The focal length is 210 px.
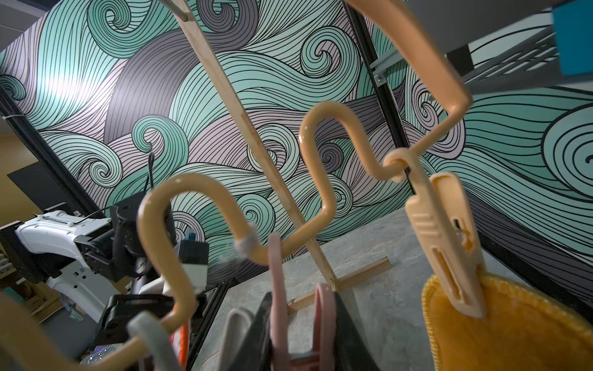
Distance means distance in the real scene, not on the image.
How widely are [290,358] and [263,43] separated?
68.4cm

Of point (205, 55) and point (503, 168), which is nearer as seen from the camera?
point (205, 55)

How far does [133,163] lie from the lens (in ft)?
2.364

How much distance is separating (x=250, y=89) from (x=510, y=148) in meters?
0.606

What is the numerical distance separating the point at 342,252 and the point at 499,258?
329 mm

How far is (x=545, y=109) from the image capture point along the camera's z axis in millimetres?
251

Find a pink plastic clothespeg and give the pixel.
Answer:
[276,276]

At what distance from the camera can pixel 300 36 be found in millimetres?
584

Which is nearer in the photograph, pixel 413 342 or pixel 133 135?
pixel 413 342

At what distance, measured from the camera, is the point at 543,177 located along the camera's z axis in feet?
0.932

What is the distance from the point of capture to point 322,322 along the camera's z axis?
0.070 meters

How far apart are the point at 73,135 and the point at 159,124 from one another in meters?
0.310

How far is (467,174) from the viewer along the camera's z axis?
0.444 m

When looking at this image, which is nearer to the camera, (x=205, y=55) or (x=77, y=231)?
(x=205, y=55)

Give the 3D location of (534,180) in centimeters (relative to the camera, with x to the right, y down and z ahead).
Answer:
(33.4, -0.4, 29.7)

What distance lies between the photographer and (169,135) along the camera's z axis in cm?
68.4

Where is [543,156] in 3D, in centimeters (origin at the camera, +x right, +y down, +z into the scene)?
(31.9, -3.2, 27.4)

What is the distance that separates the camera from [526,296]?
0.332 feet
